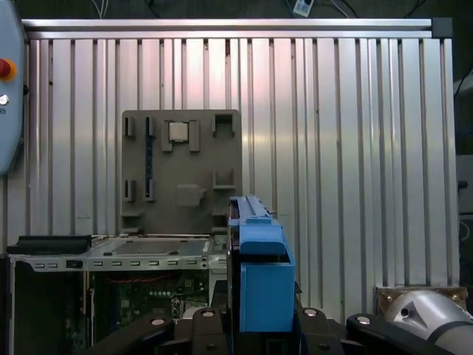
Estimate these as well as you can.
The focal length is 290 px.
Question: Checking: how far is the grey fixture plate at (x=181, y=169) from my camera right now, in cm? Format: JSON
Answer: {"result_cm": 51.5}

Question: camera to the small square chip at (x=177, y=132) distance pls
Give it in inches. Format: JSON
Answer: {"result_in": 20.0}

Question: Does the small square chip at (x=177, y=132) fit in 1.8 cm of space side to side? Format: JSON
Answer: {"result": false}

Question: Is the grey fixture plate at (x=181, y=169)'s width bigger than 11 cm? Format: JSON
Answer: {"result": true}

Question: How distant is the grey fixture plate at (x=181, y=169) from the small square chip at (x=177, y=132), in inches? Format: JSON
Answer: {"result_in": 2.6}

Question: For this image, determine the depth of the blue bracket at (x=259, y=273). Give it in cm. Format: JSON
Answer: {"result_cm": 10.8}

